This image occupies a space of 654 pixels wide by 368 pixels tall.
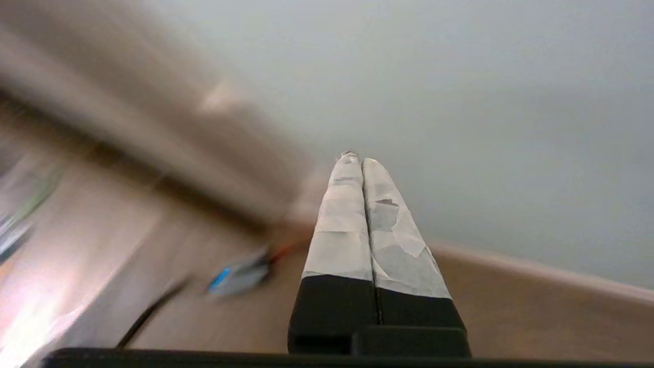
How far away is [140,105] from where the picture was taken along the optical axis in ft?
2.17

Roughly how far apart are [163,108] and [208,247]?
779mm

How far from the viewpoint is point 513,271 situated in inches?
31.93

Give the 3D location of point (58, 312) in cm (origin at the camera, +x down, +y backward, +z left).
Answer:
(63.4, -162.4, 135.7)

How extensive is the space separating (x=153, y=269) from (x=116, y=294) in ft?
0.75

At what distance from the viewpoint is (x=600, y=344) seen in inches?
27.11

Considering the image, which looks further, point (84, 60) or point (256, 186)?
point (256, 186)

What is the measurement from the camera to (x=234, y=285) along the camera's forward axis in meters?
1.12

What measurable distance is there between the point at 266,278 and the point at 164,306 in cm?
51.7

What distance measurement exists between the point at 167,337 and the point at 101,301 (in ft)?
1.72

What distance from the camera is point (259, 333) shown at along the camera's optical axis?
1.06 meters

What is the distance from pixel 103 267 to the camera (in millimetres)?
1630

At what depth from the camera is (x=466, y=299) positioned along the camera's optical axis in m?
0.84

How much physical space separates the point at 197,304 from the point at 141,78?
2.890ft

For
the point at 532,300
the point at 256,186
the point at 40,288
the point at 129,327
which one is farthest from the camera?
the point at 40,288

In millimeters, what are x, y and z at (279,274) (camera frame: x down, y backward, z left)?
(302, -1122, 174)

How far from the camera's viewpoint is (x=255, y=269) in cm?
111.6

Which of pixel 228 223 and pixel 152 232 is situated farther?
pixel 152 232

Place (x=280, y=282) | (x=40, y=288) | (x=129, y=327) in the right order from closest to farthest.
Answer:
(x=280, y=282) → (x=129, y=327) → (x=40, y=288)

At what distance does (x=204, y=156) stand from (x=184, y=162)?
0.05 metres

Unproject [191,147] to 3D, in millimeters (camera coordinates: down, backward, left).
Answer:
(-88, -767, 324)

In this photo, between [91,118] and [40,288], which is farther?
[40,288]

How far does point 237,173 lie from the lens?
889 mm
